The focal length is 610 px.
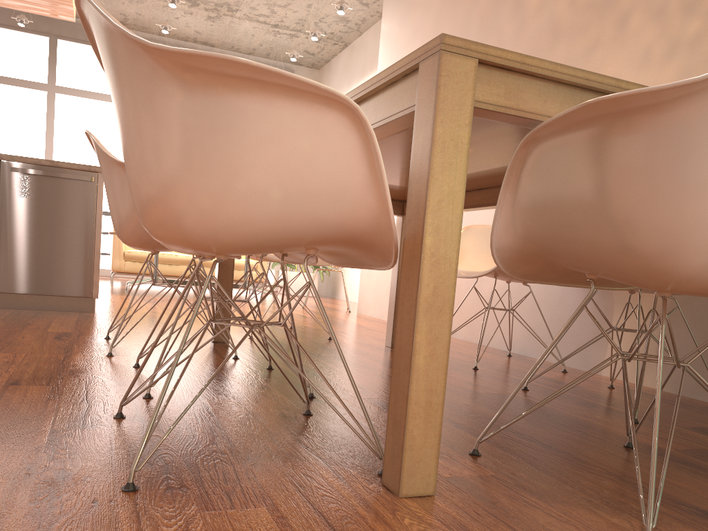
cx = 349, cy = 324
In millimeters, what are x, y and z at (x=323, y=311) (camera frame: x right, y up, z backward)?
(-53, 27, -1252)

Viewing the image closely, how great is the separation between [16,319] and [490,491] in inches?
113

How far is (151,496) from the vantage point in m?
1.01

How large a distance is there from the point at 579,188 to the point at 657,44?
2094 millimetres

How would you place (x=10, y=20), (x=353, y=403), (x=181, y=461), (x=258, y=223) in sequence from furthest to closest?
1. (x=10, y=20)
2. (x=353, y=403)
3. (x=181, y=461)
4. (x=258, y=223)

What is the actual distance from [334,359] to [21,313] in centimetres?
194

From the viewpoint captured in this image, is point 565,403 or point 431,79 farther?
point 565,403

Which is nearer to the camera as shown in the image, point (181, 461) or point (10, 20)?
point (181, 461)

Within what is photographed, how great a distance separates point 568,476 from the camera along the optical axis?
51.8 inches

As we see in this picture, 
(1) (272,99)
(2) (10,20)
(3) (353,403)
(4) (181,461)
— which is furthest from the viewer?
(2) (10,20)

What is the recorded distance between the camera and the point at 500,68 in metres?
1.10

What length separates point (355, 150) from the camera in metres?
1.08

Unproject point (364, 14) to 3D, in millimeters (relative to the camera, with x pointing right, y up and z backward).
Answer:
(181, 3653, -7193)

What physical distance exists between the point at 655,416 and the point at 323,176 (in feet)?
2.33

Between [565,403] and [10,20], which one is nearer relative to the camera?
[565,403]

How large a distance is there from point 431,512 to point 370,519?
118 millimetres

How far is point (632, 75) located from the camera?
283cm

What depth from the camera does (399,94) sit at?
1204mm

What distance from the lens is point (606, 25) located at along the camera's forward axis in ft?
9.81

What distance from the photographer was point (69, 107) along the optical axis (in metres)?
8.15

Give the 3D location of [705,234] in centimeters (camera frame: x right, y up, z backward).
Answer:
(58, 15, -100)

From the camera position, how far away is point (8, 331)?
273cm

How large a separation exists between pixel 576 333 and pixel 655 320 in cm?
203
